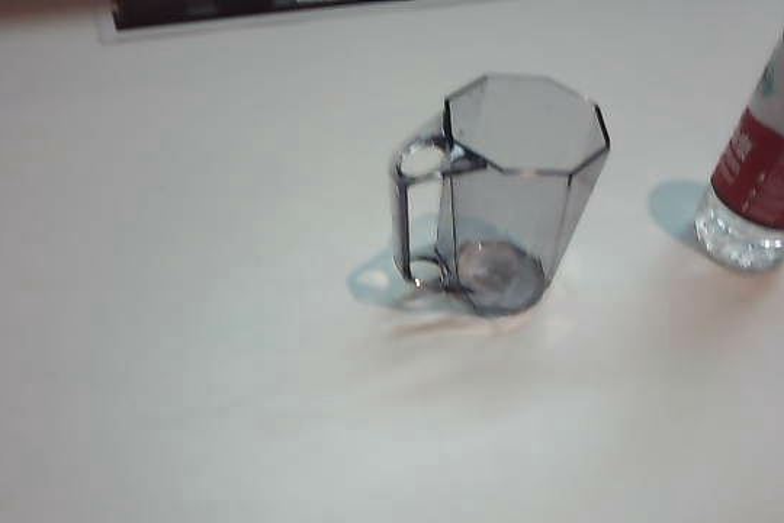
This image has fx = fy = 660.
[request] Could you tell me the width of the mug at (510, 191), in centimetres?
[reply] 9.7cm
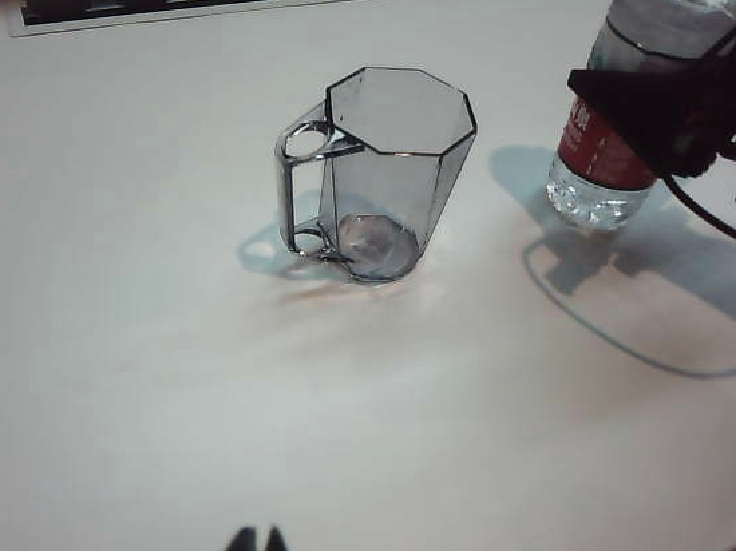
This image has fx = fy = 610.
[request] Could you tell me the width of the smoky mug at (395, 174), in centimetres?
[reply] 9.8cm
